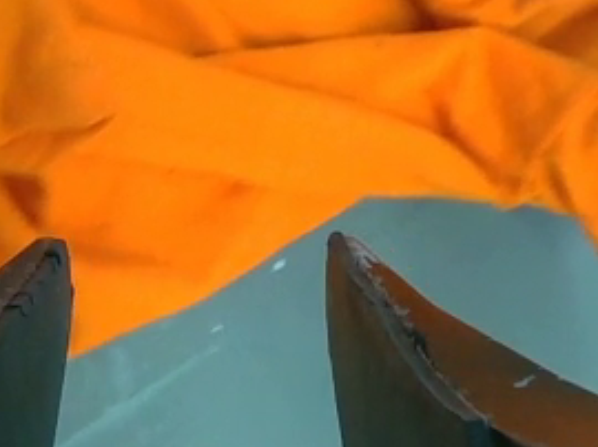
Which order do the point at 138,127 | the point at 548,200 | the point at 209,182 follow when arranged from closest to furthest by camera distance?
the point at 138,127, the point at 209,182, the point at 548,200

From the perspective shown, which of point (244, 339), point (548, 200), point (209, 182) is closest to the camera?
point (209, 182)

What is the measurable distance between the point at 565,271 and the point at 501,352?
30.0 cm

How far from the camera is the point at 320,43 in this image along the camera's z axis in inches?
10.51

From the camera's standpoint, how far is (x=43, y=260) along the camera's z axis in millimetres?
128

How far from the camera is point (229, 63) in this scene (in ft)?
0.80

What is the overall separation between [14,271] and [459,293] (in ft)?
0.79

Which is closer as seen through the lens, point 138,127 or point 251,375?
point 138,127

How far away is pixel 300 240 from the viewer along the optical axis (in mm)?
287

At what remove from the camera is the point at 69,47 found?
16.8 cm

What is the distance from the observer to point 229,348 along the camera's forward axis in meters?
0.27

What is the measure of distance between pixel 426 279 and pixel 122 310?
137 mm

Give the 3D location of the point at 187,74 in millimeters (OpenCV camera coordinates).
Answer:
(-29, -39, 222)

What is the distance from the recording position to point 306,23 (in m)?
0.27

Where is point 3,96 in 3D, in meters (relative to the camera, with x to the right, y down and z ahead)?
(-0.060, -0.026, 0.168)

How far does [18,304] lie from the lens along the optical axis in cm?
10.8

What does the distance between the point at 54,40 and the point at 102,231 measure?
6.5cm

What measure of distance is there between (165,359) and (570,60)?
0.554 ft

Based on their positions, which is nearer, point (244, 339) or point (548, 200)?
point (244, 339)

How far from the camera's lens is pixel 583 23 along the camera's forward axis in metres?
0.33

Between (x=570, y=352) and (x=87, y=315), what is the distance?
241 mm

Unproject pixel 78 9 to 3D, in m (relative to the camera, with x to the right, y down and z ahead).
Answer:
(-0.058, -0.056, 0.220)

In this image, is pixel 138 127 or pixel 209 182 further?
pixel 209 182
